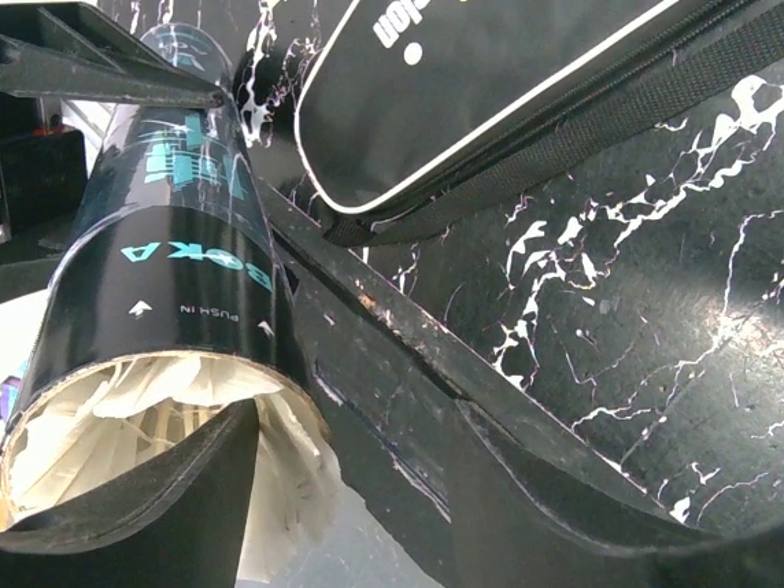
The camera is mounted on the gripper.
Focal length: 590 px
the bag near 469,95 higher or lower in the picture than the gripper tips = higher
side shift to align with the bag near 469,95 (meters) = 0.057 to the right
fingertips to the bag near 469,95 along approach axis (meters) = 0.201
